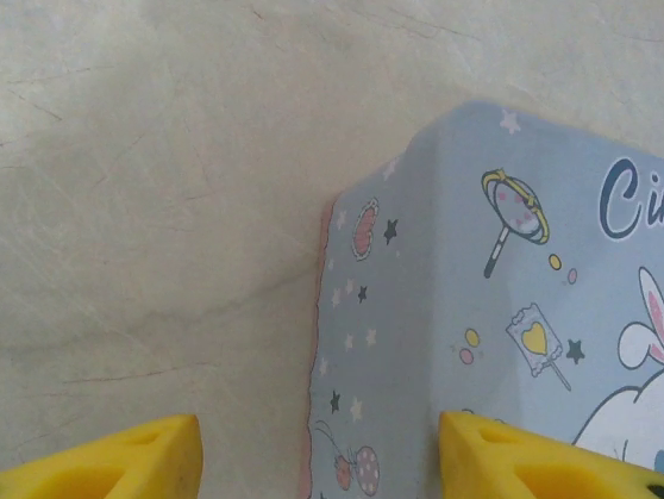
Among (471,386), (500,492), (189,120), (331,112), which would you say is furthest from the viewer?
(331,112)

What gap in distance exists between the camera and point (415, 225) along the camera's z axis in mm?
119

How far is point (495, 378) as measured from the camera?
110 millimetres

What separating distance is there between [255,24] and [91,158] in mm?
79

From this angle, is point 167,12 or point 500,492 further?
point 167,12

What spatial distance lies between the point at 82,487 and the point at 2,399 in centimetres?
8.2

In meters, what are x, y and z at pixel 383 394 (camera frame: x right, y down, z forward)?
(0.013, 0.037, 0.119)

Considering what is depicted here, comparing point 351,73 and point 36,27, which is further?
point 351,73

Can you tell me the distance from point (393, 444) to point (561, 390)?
4.5 cm

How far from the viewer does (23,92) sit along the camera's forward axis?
5.49 inches

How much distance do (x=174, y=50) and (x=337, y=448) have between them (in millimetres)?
142

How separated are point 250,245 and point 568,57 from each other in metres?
0.19

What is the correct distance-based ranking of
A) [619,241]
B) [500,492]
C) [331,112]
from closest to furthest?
[500,492]
[619,241]
[331,112]

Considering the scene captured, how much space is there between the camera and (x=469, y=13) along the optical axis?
0.717ft

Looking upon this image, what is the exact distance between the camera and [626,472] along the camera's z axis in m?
0.07

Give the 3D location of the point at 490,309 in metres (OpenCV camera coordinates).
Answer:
(0.038, 0.014, 0.113)

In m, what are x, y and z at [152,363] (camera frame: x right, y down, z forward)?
(-0.056, 0.036, 0.142)

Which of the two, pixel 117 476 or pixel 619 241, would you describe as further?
pixel 619 241

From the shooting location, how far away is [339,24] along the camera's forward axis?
0.621 ft

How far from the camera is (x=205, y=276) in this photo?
0.15 meters

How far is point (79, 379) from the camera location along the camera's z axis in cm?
13.3

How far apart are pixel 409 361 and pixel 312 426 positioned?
59 millimetres

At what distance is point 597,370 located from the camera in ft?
0.40
